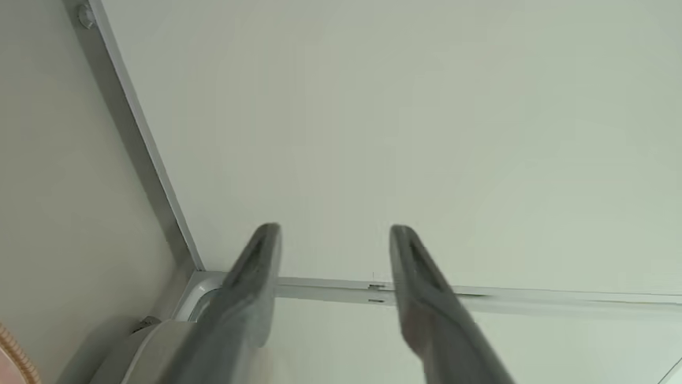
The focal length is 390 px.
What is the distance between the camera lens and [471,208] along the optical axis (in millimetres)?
697

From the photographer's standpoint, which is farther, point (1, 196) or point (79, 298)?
point (79, 298)

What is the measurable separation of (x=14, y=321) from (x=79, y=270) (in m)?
0.128

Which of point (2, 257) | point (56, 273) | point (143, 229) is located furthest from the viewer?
point (143, 229)

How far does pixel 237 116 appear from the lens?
631 millimetres

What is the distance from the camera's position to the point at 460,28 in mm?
523

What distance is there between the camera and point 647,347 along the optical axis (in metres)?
0.870

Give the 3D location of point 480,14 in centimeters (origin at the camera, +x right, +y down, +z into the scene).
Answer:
(17.9, -22.8, 51.0)

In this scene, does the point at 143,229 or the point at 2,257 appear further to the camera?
the point at 143,229

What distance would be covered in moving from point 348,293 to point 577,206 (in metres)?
0.488

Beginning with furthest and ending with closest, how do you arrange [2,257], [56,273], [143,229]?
1. [143,229]
2. [56,273]
3. [2,257]

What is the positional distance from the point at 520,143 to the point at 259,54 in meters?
0.419

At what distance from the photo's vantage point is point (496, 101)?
1.888 feet

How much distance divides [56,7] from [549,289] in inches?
39.82

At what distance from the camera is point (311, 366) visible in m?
1.082

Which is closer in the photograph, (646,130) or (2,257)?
(2,257)

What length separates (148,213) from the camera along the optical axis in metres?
0.785

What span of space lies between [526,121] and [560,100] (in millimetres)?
51

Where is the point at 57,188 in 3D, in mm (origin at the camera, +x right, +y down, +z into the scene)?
(-427, -6, 557)

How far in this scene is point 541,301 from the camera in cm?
81.5

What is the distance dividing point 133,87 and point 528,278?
0.817 metres

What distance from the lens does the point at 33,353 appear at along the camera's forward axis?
1.654 ft

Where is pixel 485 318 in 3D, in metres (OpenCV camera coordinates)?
(0.326, 0.283, 0.860)
